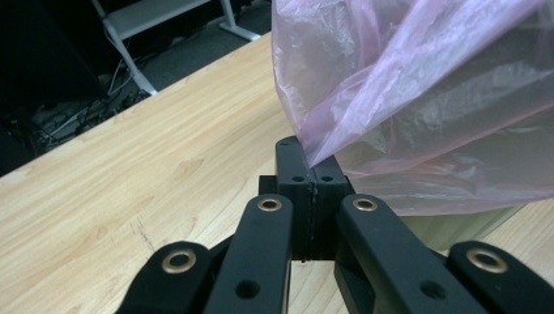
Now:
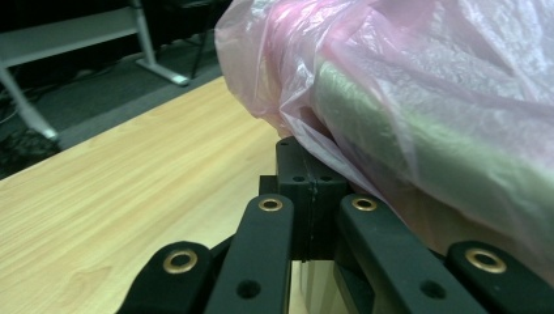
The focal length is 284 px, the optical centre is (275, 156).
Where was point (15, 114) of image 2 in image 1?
[130, 79]
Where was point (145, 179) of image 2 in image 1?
[226, 104]
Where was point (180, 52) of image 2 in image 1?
[259, 13]
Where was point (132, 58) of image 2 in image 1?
[216, 22]
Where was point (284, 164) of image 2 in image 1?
on the gripper
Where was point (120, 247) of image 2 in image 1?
[209, 148]
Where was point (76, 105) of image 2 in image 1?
[172, 69]
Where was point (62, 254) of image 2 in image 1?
[172, 151]
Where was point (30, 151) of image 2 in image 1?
hidden
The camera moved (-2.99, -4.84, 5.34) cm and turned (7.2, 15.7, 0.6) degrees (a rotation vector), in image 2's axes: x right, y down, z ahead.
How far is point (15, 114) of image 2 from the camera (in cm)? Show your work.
In image 1: (130, 79)
Lens distortion: small
With the camera's turn undone = (130, 79) rotated by (-7.2, -15.7, -0.6) degrees = (18, 107)
Disparity in y = 107 - 114 = -7 px, too small to triangulate
Depth by eye ~ 144.4 cm
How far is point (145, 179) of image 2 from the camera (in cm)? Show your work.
In image 1: (226, 104)
Lens distortion: small
With the camera's turn undone = (226, 104) rotated by (-7.2, -15.7, -0.6) degrees = (141, 138)
Disparity in y = 138 - 179 = -41 px
Pixels from centre = 138 - 156 = -18 px
Depth = (focal length * move down - pixels from centre * move ahead) / disparity = (284 * (-4.84) - (-18) * 5.34) / (-41) = (-1374.56 - (-96.12)) / (-41) = -1278.44 / (-41) = 31.2 cm
